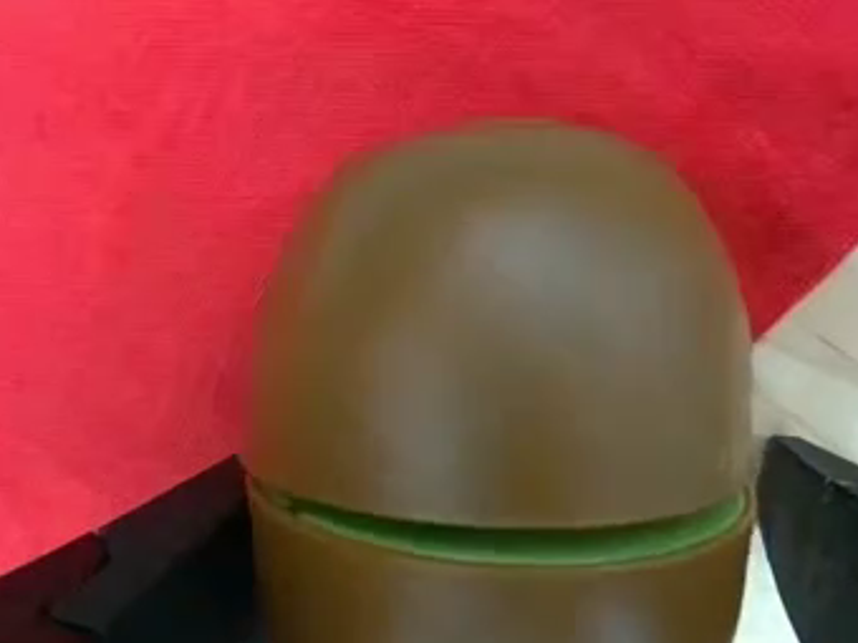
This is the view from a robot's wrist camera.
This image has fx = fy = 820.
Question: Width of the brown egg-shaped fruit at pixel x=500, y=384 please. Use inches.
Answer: Approx. 1.8in

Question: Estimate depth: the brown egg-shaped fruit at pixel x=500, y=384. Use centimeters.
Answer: Approx. 6.8cm

